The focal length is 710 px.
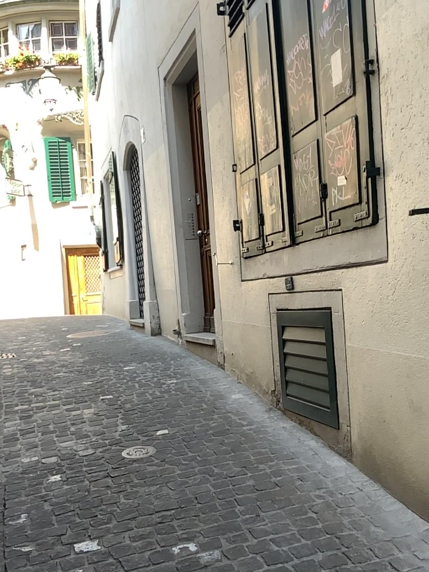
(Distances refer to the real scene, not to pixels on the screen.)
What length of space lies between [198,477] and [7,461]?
1154 mm

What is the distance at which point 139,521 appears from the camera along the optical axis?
3031mm

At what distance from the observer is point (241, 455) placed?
375cm

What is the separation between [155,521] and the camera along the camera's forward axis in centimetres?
302

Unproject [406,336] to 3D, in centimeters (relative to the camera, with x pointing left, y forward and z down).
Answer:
(-79, 285, 21)

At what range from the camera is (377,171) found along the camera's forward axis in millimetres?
3011

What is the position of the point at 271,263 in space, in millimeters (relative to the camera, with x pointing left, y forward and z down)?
(-360, 4452, -141)

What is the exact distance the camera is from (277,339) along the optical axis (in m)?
4.42

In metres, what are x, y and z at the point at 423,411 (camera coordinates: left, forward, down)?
(-0.83, 2.76, 0.50)

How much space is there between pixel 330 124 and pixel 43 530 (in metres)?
2.29

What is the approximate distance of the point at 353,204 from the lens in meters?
3.26

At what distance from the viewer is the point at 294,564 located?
255cm

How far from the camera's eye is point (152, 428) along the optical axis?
4.35m

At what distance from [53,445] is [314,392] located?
1.56 metres

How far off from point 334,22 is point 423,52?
886mm

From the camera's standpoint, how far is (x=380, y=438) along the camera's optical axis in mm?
3148
